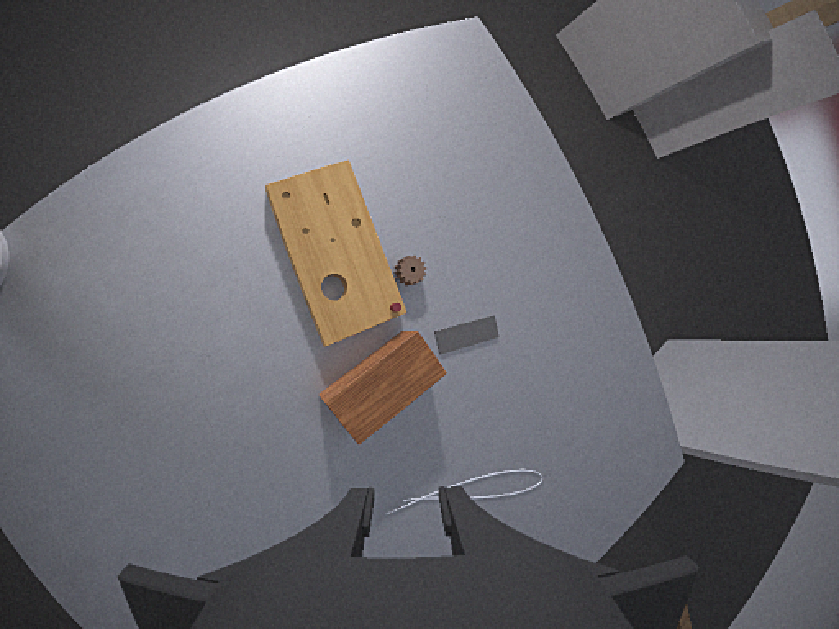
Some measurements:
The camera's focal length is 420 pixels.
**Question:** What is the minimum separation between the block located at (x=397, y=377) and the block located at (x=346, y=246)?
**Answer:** 2 centimeters.

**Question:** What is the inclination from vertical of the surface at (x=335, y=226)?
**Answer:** 90°.

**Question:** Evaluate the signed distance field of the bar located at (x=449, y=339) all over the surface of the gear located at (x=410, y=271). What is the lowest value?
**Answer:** 6 centimeters.

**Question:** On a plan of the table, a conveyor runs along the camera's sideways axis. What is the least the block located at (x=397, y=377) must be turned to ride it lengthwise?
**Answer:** 36°.

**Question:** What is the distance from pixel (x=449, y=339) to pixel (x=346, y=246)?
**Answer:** 17 centimeters.

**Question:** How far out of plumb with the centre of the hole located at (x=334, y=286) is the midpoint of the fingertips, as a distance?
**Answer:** 11 centimeters.

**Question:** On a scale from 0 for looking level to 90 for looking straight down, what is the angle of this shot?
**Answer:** 70°.

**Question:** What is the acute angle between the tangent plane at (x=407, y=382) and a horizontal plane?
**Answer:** 0°.

